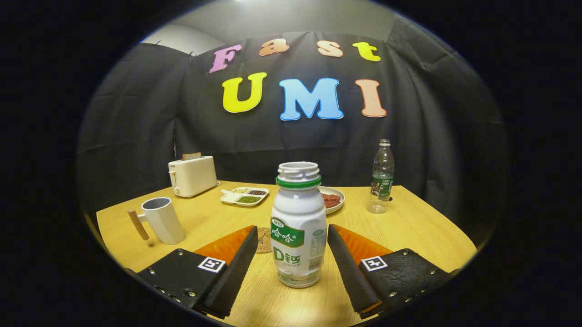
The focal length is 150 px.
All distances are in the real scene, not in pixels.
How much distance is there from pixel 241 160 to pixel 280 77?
66.8 cm

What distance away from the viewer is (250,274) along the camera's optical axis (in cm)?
18.4

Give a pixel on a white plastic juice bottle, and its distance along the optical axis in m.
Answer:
(298,227), 0.117 m

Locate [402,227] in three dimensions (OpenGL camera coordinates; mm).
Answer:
(271, -168, -274)

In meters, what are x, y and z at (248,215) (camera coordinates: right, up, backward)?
(-0.146, -0.169, -0.432)

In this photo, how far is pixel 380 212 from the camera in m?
0.37

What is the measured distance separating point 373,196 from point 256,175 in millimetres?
723

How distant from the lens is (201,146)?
39.74 inches

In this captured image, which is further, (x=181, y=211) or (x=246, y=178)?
(x=246, y=178)

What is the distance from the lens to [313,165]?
13.0 cm

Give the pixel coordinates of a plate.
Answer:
[338, 206]

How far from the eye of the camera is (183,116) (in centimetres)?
102.6

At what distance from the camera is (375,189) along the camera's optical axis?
14.37 inches

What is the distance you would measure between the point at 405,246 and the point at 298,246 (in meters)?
0.26

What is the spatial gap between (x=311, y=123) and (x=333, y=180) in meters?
0.40

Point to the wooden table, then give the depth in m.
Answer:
[409,227], 0.264 m

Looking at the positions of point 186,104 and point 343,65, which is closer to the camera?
point 343,65

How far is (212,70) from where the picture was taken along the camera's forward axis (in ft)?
2.91

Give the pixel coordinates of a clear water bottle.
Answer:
(381, 177)

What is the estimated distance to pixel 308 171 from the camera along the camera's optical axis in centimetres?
12.1

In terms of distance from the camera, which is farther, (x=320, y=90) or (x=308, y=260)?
(x=320, y=90)

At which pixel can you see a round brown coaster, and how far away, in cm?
[263,240], 29.9 cm

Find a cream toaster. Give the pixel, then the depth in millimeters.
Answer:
(193, 175), 580 millimeters
